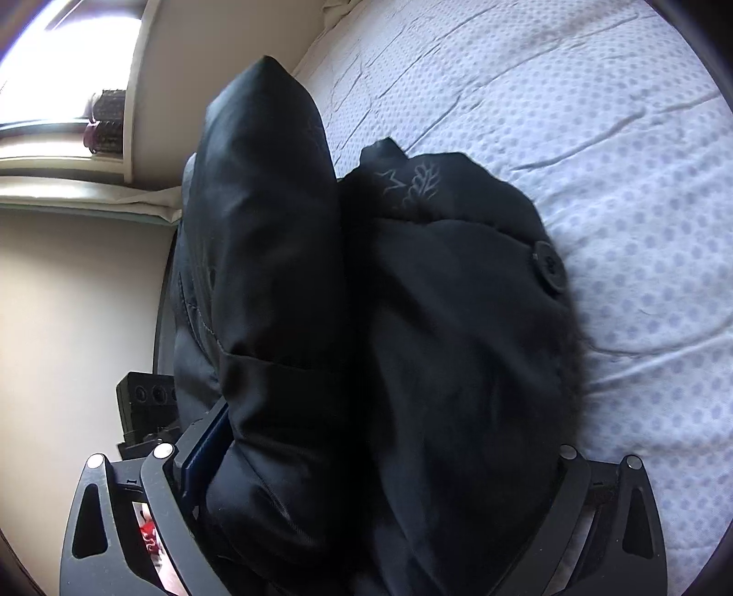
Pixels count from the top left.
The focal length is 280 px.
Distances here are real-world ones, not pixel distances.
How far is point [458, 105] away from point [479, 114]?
2.0 centimeters
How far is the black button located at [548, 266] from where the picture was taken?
6.4 centimeters
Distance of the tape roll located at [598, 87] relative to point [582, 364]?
I can't tell, because I don't see any tape roll.
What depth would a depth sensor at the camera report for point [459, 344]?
6.1 centimeters
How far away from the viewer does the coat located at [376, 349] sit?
7.0 centimeters
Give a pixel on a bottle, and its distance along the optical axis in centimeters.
No bottle in view, so I can't say.
